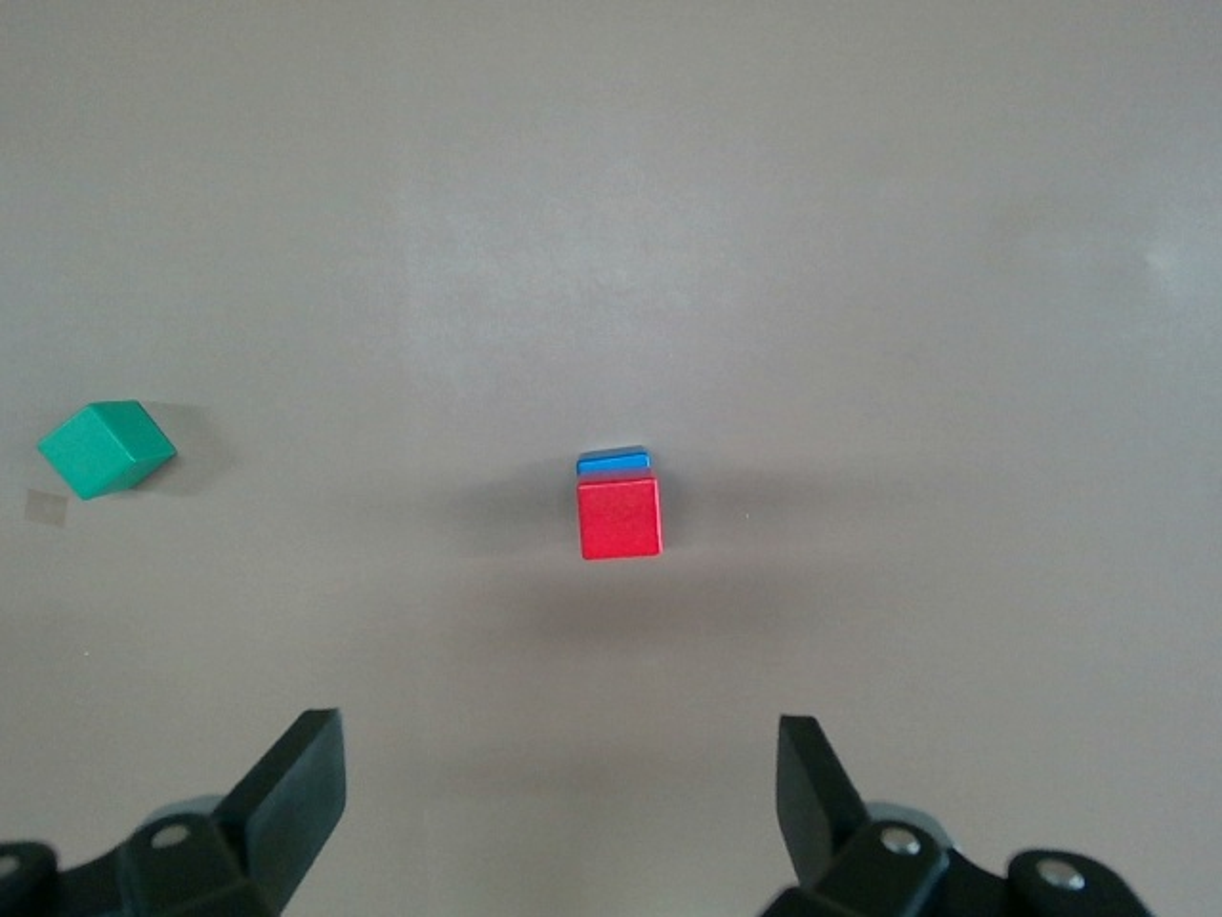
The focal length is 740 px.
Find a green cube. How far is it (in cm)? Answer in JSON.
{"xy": [111, 444], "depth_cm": 49.5}
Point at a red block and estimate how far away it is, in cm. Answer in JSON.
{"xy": [617, 505], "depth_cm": 45.7}
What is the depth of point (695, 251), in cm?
53.0
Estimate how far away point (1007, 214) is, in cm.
52.9
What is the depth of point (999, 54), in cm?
51.5
